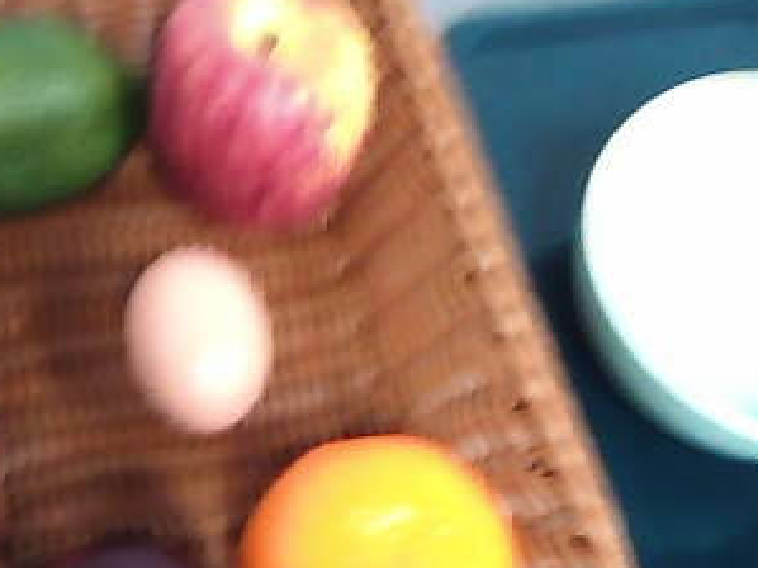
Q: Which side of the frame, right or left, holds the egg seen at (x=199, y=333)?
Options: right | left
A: left
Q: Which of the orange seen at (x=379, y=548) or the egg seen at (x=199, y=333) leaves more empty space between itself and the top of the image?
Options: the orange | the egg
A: the orange
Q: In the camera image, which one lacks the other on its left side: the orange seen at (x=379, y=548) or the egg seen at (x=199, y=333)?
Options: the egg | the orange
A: the egg
